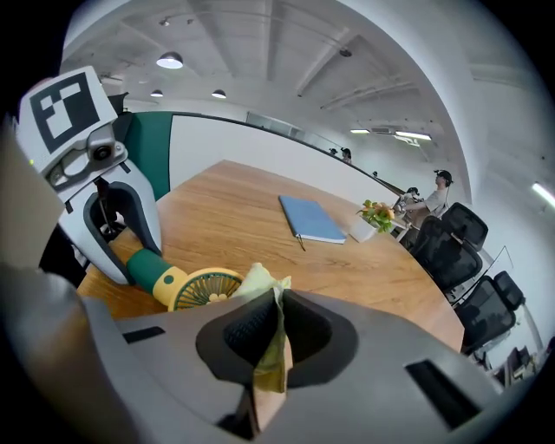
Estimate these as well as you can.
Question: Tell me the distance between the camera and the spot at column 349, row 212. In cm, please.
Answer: 62.6 centimetres

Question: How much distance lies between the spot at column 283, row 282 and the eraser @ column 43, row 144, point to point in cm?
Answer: no eraser in view

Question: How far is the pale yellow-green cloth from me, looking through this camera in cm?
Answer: 11.4 centimetres

